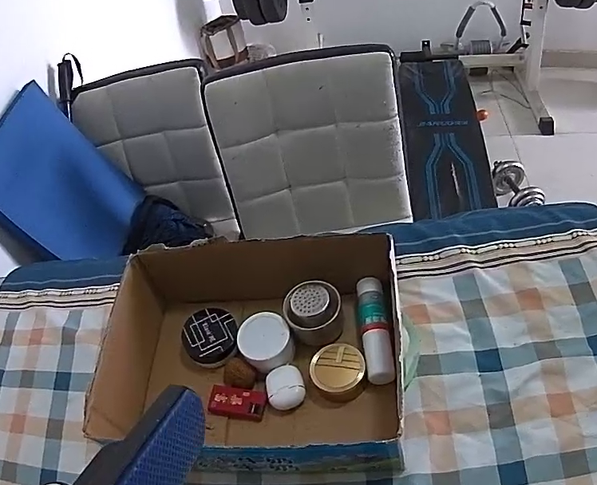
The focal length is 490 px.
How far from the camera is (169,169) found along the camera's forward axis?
1.169 metres

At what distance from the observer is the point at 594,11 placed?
190.7cm

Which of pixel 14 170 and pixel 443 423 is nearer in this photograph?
pixel 443 423

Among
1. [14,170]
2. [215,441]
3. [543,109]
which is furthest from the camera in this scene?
[543,109]

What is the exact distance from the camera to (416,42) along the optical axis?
2.155 meters

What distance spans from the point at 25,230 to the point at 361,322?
72.3 cm

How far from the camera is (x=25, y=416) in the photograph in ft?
1.964

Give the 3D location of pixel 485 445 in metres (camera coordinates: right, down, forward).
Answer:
(0.190, 0.217, 0.461)

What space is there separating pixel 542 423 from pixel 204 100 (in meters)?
0.820

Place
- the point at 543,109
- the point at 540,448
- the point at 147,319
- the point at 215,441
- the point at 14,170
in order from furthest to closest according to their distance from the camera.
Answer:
the point at 543,109, the point at 14,170, the point at 147,319, the point at 215,441, the point at 540,448

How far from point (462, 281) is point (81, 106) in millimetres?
963

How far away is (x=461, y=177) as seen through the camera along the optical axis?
1.574 m

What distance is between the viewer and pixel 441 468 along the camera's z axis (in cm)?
45.6

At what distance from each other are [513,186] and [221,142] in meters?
1.074

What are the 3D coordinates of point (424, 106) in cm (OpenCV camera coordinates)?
(47.0, -52.7, 180.2)

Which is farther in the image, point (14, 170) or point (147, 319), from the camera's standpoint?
point (14, 170)

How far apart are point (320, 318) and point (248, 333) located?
3.59 inches

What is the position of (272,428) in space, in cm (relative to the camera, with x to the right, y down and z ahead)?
(-3.6, 20.8, 53.1)

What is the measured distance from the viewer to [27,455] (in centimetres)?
55.8

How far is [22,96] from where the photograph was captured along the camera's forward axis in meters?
0.895

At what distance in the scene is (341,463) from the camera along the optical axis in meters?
0.447

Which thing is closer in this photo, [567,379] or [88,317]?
[567,379]

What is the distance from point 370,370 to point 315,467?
125 mm
